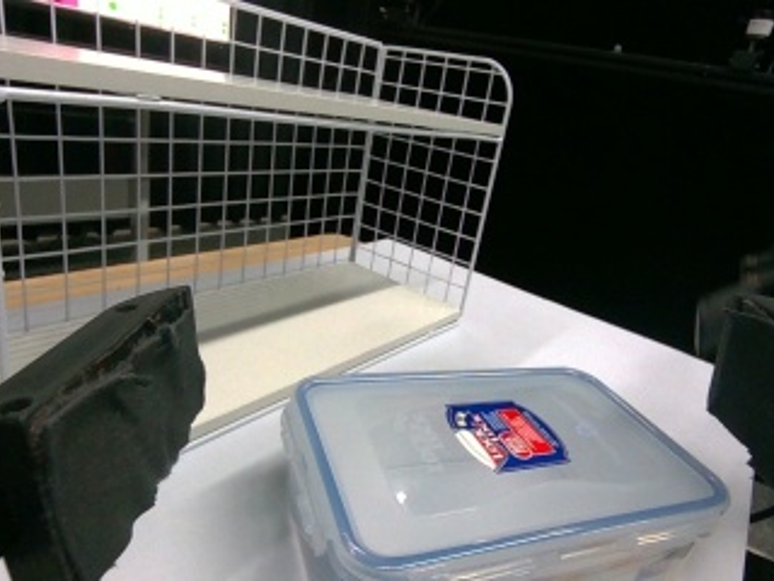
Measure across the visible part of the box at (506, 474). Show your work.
True size ~ 20.3 cm
Edges: (291, 474), (714, 474)
Size in the image = 714 - 291 = 423 px
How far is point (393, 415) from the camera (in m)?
0.25
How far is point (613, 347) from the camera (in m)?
0.56
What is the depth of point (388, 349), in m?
0.45
